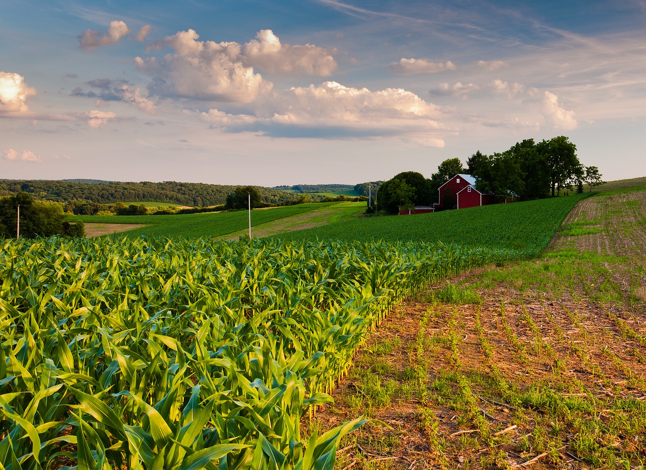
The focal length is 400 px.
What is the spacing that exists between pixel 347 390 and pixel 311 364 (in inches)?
61.5

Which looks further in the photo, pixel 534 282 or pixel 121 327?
pixel 534 282

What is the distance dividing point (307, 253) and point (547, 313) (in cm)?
528

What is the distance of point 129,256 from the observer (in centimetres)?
880

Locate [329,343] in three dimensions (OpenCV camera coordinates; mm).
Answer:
(68, 1172, 4316)

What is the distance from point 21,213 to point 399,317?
48248mm

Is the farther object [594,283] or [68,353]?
[594,283]

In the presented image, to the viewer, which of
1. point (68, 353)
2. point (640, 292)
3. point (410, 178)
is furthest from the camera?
point (410, 178)

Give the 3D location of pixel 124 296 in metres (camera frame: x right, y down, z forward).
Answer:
(-2.66, 0.82, 5.34)

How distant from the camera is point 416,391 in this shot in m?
4.55

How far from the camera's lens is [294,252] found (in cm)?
923

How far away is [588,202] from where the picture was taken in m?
49.1

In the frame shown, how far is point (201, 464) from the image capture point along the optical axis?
193cm

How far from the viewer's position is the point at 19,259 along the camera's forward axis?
7.70 m

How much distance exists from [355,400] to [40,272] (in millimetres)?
5195

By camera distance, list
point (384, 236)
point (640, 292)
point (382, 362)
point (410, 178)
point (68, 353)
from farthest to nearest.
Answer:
point (410, 178)
point (384, 236)
point (640, 292)
point (382, 362)
point (68, 353)

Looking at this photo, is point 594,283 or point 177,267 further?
point 594,283

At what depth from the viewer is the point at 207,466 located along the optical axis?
206cm

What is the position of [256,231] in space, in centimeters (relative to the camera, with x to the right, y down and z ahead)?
(-851, -49, 5131)

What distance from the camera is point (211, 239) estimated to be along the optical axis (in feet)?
39.5

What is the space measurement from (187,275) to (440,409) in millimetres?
3997

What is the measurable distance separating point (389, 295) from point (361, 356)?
2.33m

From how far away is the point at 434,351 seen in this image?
5.95m
